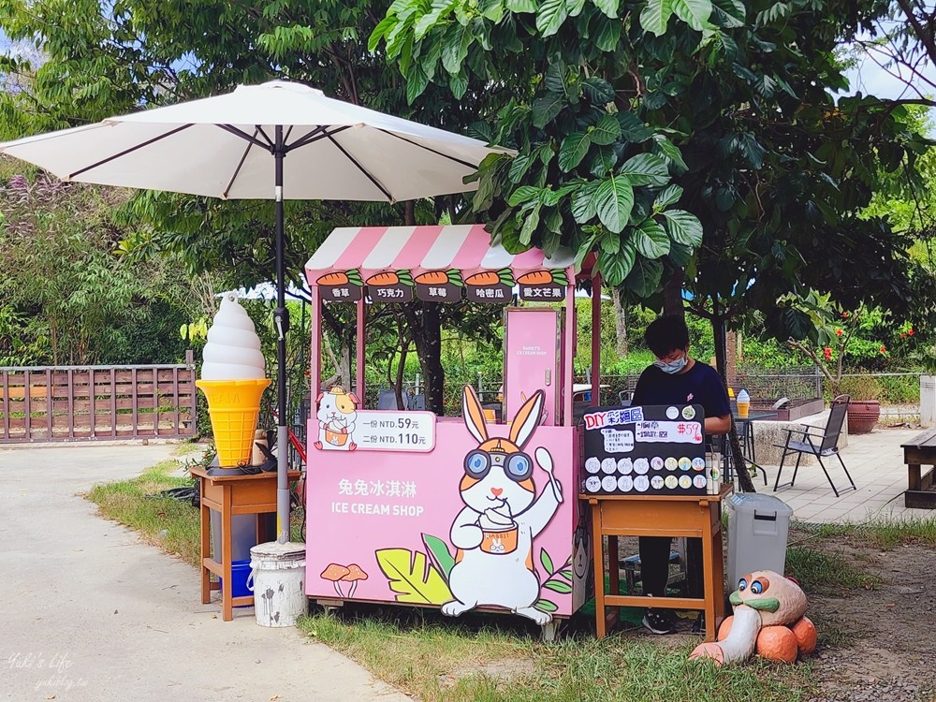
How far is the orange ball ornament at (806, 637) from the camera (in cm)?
460.5
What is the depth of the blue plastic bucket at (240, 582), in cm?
555.9
